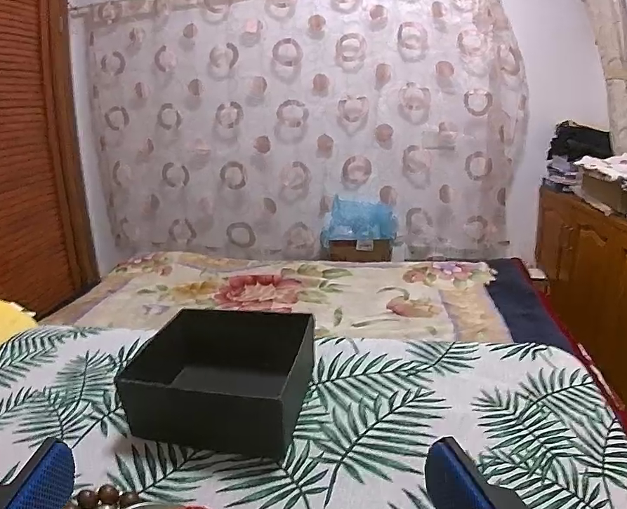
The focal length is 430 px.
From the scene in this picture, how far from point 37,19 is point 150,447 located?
1.476m

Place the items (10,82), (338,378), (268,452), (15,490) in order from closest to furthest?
(15,490)
(268,452)
(338,378)
(10,82)

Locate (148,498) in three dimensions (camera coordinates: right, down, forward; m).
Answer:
(-0.107, 0.161, 0.238)

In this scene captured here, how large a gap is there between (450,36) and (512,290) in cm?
138.3

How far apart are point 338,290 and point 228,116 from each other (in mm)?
1265

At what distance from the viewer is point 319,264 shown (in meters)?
1.515

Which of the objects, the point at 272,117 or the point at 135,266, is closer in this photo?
the point at 135,266

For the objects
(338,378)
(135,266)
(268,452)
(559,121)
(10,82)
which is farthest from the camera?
(559,121)

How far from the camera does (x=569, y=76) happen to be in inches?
74.52

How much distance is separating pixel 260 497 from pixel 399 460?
4.00 inches

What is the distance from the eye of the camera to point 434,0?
6.188ft

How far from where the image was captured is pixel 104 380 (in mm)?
375

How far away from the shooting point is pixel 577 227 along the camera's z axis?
1.710 meters

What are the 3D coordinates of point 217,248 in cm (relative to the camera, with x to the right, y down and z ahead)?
(-52.3, -3.7, 233.4)

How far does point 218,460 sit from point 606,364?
1.692 metres

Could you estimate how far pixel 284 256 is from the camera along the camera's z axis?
7.627ft

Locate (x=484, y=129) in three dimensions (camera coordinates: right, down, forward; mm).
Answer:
(876, -656, 2031)

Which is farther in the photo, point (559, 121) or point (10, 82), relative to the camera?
point (559, 121)

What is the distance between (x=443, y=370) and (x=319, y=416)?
132 millimetres

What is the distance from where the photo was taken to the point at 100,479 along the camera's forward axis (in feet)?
0.823

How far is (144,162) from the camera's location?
2223 millimetres

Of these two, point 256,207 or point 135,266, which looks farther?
point 256,207

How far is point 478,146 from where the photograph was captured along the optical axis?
2061 mm
